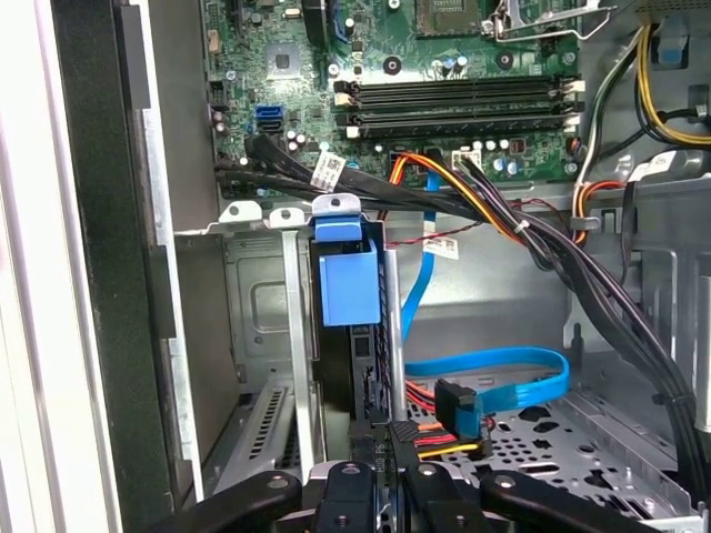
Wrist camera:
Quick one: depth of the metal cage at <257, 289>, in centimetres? 31.7
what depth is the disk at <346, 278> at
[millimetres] 162
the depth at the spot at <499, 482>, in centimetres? 10.8
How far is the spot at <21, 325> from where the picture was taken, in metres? 0.320
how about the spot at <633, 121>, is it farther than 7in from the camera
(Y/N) Y
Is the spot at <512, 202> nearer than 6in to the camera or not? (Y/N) N
